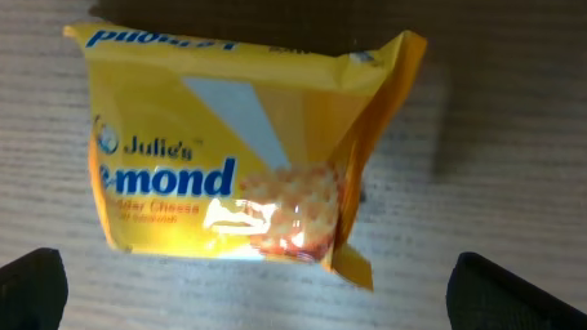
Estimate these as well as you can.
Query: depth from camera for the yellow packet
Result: approximately 8.4 cm
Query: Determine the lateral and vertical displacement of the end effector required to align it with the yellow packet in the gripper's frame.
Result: 0.2 cm to the left, then 3.6 cm up
